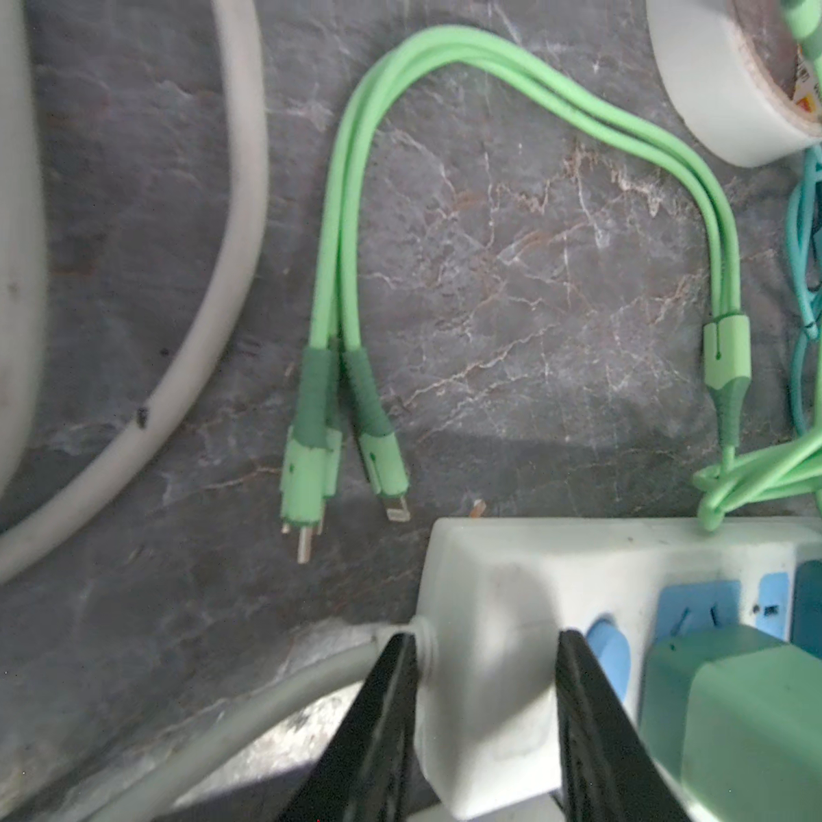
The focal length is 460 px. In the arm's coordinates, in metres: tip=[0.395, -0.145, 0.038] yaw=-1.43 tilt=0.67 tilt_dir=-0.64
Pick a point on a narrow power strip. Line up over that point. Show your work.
Narrow power strip: pixel (499, 563)
Going straight down, the gripper lands at: (479, 658)
Error right in the picture ~ 0.003 m
Error up in the picture ~ 0.020 m
Picture right, in the arm's axes = (cos(yaw), sin(yaw)) = (cos(-1.43), sin(-1.43)) = (0.140, -0.990)
Picture up, in the arm's axes = (-sin(yaw), cos(yaw)) = (0.990, 0.140)
Move = error right * picture right + error up * picture up = 0.003 * (0.140, -0.990) + 0.020 * (0.990, 0.140) = (0.020, 0.000) m
Target = tip + move = (0.395, -0.145) + (0.020, 0.000) = (0.415, -0.145) m
Length of the move = sqrt(0.020**2 + 0.000**2) = 0.02000 m
Lined up before moving (within 0.02 m)? 0.02000 >= 0.02, so no
